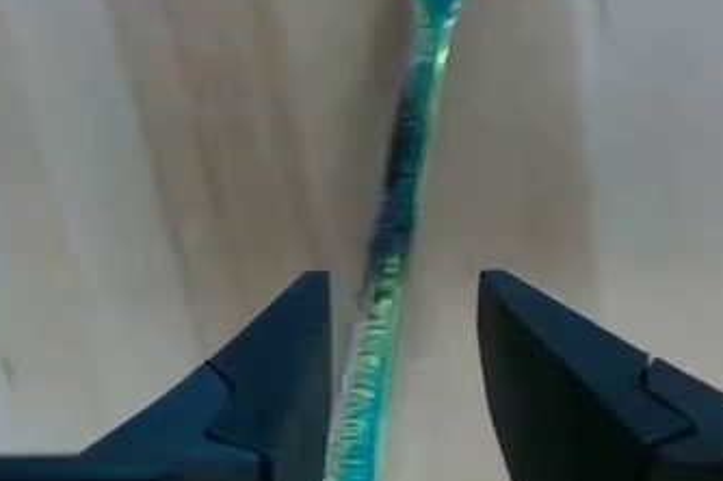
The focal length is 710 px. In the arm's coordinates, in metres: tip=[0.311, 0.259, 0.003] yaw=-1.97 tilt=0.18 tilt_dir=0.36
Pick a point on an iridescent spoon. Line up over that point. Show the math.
Iridescent spoon: pixel (421, 61)
Spot straight below the gripper: (424, 285)
Error right in the picture ≈ -0.002 m
Error up in the picture ≈ 0.037 m
Picture right, in the arm's axes = (cos(yaw), sin(yaw)) = (cos(-1.97), sin(-1.97)) = (-0.389, -0.921)
Picture up, in the arm's axes = (-sin(yaw), cos(yaw)) = (0.921, -0.389)
Move = error right * picture right + error up * picture up = -0.002 * (-0.389, -0.921) + 0.037 * (0.921, -0.389) = (0.035, -0.013) m
New position = tip + move = (0.311, 0.259) + (0.035, -0.013) = (0.346, 0.246) m
Distance to move = sqrt(0.035^2 + (-0.013)^2) = 0.037 m
Lined up before moving (within 0.02 m)? 0.037 >= 0.02, so no
